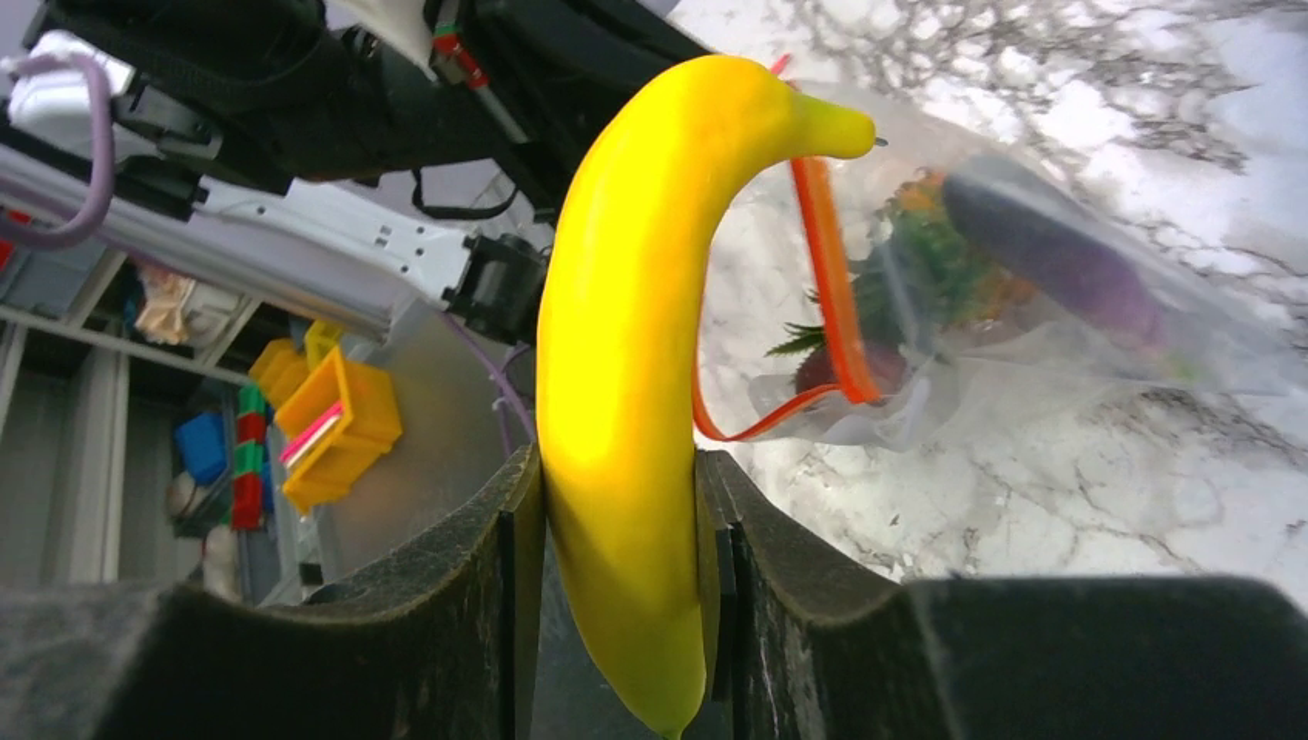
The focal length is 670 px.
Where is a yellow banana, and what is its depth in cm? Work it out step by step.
Position in the image: (714, 122)
Edges: (579, 626), (752, 63)
Size in pixels = √((752 - 579)² + (626 - 63)²) = 589 px
True size ≈ 12.8 cm
Depth = focal length × true size / size in pixels = 670 × 12.8 / 589 = 14.6 cm
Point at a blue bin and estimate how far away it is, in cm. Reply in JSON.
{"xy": [198, 438], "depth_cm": 241.2}
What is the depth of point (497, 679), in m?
0.088
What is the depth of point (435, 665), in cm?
6.4
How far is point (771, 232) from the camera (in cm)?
56.8
